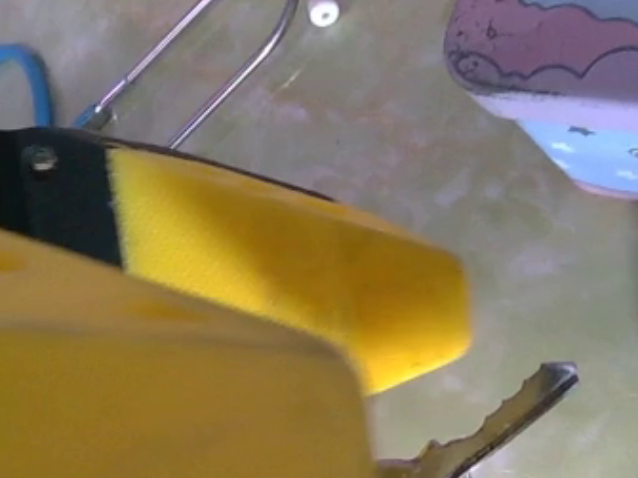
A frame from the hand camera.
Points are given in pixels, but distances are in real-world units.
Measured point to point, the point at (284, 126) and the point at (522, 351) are 14 centimetres apart.
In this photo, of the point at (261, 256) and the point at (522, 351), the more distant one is the point at (522, 351).
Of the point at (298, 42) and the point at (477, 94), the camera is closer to the point at (477, 94).
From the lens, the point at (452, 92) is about 25 centimetres away.
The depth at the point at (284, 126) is 30 centimetres.
